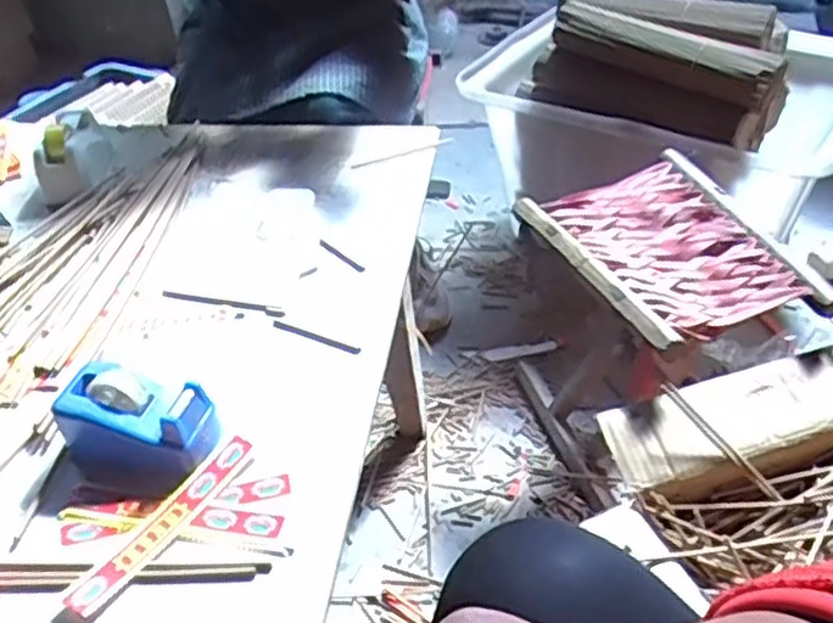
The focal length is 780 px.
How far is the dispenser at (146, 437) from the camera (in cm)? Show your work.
Edges: (57, 428), (221, 428)
Real span ≈ 11.1 cm
Span in pixels = 221 − 57 = 164 px
Depth = focal length × real span ÷ span in pixels = 780 × 11.1 ÷ 164 = 52.8 cm
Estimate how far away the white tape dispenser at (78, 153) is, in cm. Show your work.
Edges: (37, 182), (110, 141)
Real span ≈ 8.8 cm
Span in pixels = √((110 − 37)² + (182 − 141)²) = 84 px
Depth = focal length × real span ÷ span in pixels = 780 × 8.8 ÷ 84 = 81.7 cm
